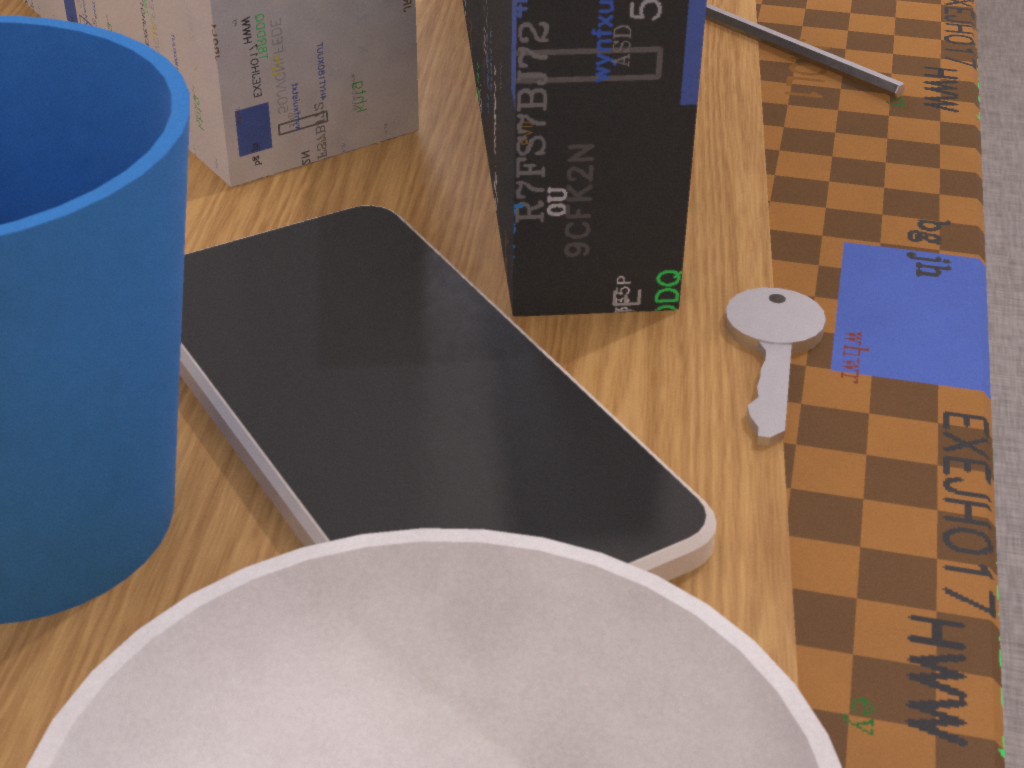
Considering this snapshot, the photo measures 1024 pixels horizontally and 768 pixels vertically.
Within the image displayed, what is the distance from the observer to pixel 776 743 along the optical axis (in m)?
0.218

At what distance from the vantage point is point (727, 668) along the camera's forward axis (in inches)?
8.94

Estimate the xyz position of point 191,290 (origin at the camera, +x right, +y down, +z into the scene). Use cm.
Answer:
(-7.2, -2.1, 34.9)

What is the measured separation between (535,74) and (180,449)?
0.106m

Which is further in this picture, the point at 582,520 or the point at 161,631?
the point at 582,520

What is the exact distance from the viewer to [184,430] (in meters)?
0.322

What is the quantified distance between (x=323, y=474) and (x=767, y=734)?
11.1 cm

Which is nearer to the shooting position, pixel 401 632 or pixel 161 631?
pixel 161 631

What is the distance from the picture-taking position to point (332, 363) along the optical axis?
0.327 metres

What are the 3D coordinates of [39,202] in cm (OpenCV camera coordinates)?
(-9.0, -3.5, 29.6)

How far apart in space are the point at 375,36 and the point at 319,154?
0.114 ft

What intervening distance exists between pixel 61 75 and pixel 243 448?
0.259 ft

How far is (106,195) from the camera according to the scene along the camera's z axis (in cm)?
23.0

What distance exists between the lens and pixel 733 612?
28.1 centimetres

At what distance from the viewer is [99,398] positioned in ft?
0.830

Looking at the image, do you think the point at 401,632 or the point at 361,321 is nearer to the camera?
the point at 401,632

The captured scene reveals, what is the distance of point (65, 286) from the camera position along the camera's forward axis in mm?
233
